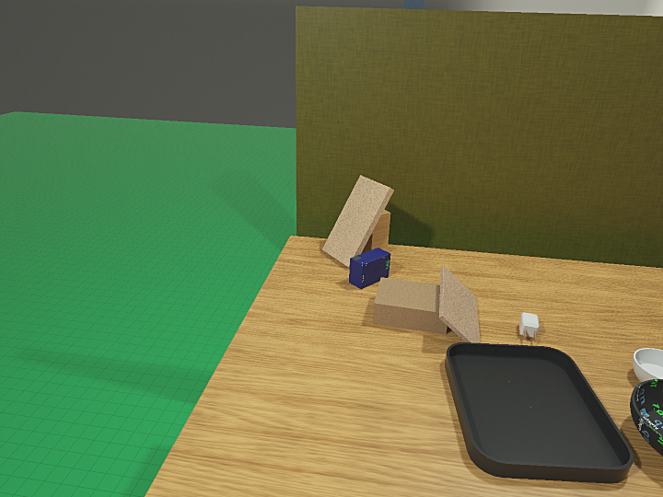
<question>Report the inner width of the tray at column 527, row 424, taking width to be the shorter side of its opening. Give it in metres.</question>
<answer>0.147</answer>
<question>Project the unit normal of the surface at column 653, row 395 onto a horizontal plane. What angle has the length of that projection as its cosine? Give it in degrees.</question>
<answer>27</answer>
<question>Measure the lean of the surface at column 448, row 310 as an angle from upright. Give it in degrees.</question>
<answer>50</answer>
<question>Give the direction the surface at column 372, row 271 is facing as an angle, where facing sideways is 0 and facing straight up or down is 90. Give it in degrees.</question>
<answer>0</answer>
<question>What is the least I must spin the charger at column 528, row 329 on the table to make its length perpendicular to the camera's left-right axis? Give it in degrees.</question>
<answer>18</answer>
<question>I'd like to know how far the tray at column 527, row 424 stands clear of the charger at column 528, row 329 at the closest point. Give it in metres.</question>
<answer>0.022</answer>
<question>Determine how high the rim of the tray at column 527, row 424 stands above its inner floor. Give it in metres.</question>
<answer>0.016</answer>
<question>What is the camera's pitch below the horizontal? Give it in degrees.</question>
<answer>26</answer>
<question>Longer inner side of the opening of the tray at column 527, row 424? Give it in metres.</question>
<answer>0.177</answer>
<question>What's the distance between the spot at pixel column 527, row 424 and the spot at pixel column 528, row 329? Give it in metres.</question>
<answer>0.170</answer>
